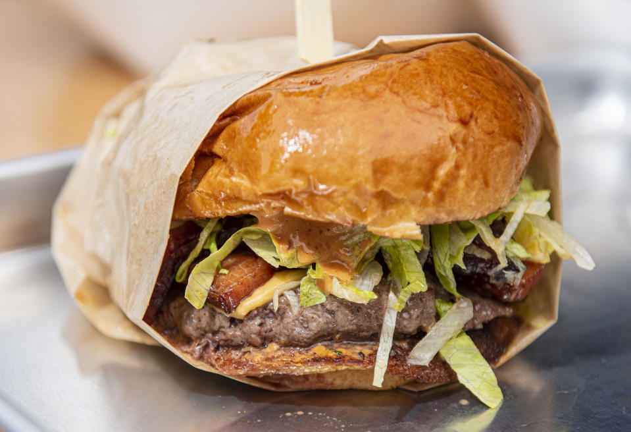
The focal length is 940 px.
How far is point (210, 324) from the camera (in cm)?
27.8
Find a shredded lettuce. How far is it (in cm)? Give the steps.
Location: (470, 365)
Edges: (435, 300), (495, 407)
Apparent size = √((495 − 435)² + (407 − 300)²) = 123 px
Physical size ≈ 3.5 cm
Depth = focal length × physical size ÷ apparent size = 940 × 3.5 ÷ 123 = 26.7 cm
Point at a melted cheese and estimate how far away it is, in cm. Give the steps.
Location: (266, 292)
Edges: (229, 316), (303, 269)
Apparent size = √((303 − 229)² + (316 − 269)²) = 88 px
Physical size ≈ 2.5 cm
Depth = focal length × physical size ÷ apparent size = 940 × 2.5 ÷ 88 = 26.7 cm
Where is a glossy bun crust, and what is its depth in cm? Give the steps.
Location: (371, 144)
Edges: (184, 173), (539, 118)
Apparent size = √((539 − 184)² + (173 − 118)²) = 359 px
Physical size ≈ 9.5 cm
Depth = focal length × physical size ÷ apparent size = 940 × 9.5 ÷ 359 = 24.9 cm
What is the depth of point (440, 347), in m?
0.27
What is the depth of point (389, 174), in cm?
24.2
